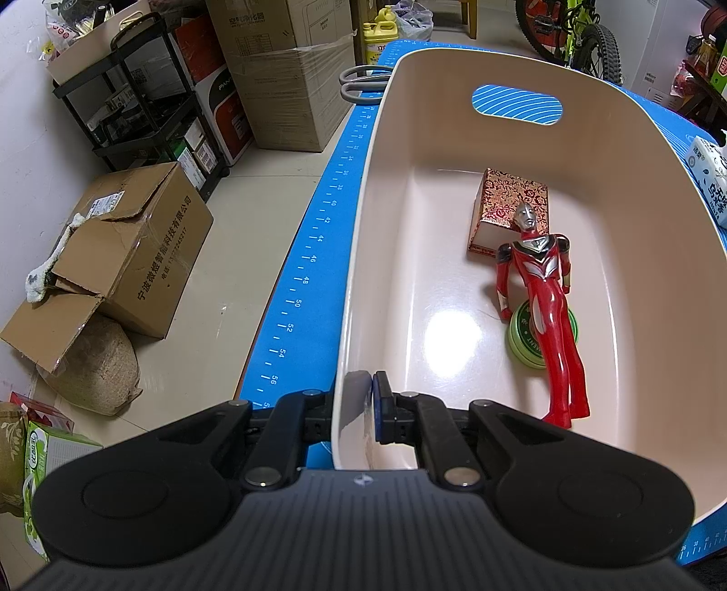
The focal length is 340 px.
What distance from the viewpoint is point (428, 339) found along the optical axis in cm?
22.4

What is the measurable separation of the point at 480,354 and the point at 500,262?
0.064m

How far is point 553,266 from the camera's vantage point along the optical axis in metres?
0.184

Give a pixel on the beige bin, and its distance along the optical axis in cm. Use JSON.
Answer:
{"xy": [636, 191], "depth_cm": 19.6}

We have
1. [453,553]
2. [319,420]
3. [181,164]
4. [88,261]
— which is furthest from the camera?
[181,164]

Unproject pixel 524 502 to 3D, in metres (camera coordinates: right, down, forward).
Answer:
(0.028, 0.036, 0.046)

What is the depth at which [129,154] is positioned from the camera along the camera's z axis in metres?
0.759

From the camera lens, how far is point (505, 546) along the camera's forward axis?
0.038 metres

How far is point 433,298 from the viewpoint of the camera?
0.781 feet

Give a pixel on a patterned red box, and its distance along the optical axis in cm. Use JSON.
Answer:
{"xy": [511, 205], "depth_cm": 22.7}

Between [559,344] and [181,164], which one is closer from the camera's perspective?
[559,344]

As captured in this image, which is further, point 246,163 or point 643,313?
point 246,163

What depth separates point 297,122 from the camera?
0.920m

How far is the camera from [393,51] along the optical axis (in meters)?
0.442

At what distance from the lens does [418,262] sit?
0.252 meters

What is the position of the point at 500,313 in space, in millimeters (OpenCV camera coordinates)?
(97, 12, 229)

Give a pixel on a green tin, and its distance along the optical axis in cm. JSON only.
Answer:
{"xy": [527, 341], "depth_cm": 20.2}

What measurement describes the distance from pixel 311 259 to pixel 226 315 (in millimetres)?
592

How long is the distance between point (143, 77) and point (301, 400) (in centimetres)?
109.9

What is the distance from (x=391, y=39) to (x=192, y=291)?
121.8 cm
